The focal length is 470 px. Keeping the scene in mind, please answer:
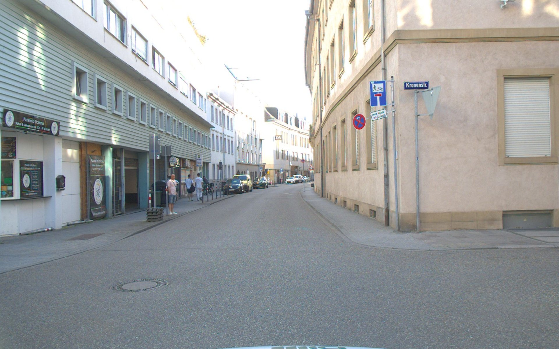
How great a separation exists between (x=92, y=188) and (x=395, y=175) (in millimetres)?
12167

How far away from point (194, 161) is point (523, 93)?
30.9 metres

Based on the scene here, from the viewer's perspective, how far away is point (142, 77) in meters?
22.9

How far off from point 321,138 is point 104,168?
18.1 m

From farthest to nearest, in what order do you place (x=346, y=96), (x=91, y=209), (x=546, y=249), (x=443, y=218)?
(x=346, y=96) → (x=91, y=209) → (x=443, y=218) → (x=546, y=249)

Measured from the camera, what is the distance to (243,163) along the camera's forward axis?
6770cm

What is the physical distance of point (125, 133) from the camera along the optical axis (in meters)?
21.6

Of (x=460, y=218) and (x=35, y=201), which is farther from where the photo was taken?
(x=35, y=201)

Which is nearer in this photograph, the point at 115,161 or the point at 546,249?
the point at 546,249

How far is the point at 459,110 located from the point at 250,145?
62801mm

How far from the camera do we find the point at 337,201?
24716 millimetres

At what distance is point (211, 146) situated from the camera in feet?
156

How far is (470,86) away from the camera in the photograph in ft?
40.4

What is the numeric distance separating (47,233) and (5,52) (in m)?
5.35

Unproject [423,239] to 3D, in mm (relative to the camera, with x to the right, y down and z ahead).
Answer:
(3251, 1500, 10942)

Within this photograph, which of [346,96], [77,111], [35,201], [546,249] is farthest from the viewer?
[346,96]

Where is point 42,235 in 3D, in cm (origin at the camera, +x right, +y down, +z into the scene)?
(-722, 183, 1406)

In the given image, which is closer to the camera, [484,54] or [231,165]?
[484,54]

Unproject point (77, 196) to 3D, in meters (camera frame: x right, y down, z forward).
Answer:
(-7.83, 0.91, 17.82)

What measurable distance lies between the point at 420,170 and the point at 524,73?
12.2 feet

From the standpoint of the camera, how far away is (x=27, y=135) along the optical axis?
1372 centimetres

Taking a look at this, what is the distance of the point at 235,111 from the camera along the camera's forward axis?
64.1 metres

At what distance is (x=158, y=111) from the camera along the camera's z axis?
2756 centimetres
